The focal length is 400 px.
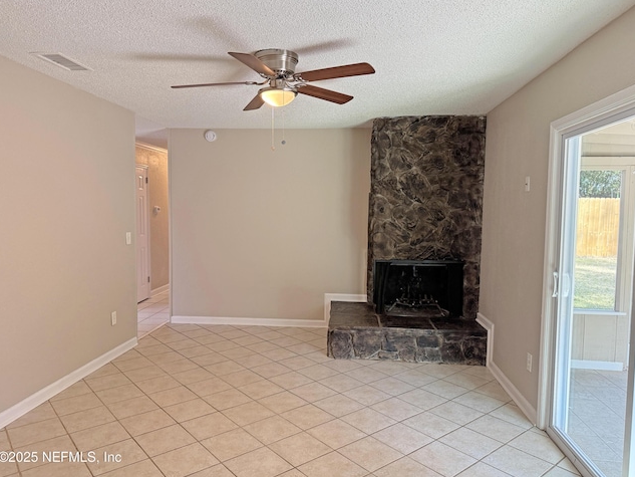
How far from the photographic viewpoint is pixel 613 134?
2095mm

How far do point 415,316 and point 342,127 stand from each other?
2308 millimetres

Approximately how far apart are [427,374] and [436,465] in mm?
1360

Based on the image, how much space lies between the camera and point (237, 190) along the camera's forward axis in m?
4.97

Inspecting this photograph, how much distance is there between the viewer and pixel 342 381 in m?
3.42

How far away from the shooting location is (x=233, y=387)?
3.27m

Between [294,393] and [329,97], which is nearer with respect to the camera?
[329,97]

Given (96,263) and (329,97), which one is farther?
(96,263)

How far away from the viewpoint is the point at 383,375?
11.7 feet

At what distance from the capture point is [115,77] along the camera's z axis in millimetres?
2993

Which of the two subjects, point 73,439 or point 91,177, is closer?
point 73,439

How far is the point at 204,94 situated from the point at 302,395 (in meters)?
2.60

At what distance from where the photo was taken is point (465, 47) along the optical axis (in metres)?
2.34

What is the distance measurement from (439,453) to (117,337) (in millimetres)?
3130

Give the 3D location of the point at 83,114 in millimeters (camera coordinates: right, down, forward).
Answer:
(-1971, -1041, 3376)

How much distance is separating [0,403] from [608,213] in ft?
12.6

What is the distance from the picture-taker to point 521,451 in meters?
2.42

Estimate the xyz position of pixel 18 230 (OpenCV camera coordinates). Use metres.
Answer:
(-2.03, -0.05, 2.73)

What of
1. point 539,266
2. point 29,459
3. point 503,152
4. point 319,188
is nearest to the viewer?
point 29,459

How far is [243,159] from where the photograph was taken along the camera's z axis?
4949mm

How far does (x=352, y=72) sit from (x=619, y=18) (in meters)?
1.30

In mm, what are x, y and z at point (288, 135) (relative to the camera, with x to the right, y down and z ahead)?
(-355, -1261, 4882)

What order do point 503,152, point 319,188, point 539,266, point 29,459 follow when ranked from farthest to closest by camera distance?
point 319,188 → point 503,152 → point 539,266 → point 29,459
